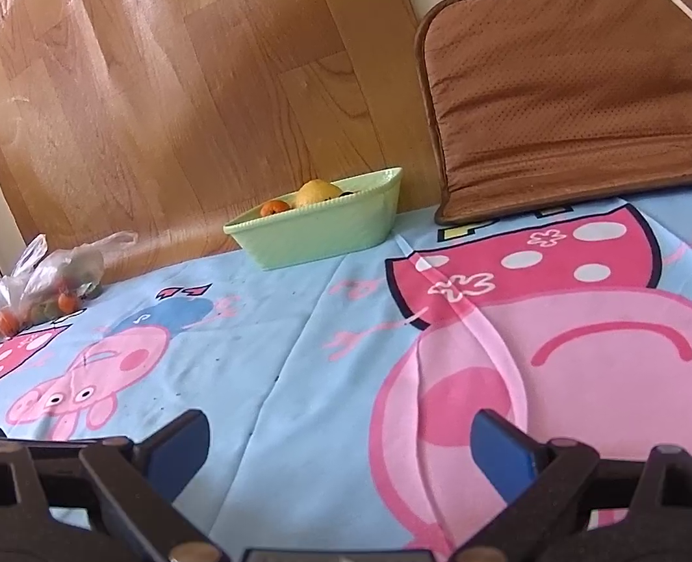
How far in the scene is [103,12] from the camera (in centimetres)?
53.6

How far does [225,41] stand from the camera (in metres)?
0.52

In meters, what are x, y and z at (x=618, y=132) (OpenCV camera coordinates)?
(0.305, -0.170, 0.466)

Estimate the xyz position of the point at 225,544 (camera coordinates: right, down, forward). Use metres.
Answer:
(-0.046, 0.101, 0.163)

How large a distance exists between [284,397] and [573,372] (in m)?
0.14

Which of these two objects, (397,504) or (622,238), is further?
(622,238)

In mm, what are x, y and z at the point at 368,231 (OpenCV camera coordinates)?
(20, -44, 434)

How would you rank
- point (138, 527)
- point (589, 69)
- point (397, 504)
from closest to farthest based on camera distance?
point (138, 527)
point (397, 504)
point (589, 69)

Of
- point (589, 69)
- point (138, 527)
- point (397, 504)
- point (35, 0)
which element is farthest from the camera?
point (35, 0)

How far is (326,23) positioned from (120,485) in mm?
535

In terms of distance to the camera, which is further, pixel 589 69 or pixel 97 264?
pixel 97 264

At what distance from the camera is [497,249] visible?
0.34 metres

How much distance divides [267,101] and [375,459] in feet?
1.59

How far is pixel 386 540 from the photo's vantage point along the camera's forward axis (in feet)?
0.49

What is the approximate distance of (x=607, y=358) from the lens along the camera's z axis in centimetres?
19.0

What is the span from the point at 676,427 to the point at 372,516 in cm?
11.8

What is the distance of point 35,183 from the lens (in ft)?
2.27

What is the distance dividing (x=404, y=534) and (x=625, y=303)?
0.16 m

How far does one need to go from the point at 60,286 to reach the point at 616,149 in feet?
2.37

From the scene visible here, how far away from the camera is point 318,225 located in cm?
42.9

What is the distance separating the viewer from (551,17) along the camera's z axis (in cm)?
43.5

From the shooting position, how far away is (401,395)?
0.711ft

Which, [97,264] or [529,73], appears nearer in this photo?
[529,73]
